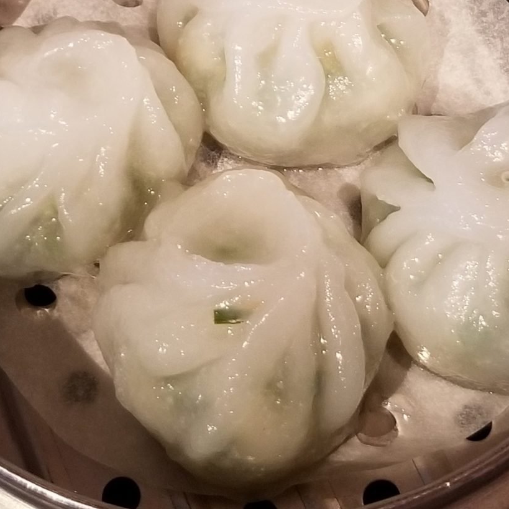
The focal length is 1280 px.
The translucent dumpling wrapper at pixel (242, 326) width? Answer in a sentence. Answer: The span of the translucent dumpling wrapper at pixel (242, 326) from edge to edge is 5.2 cm.
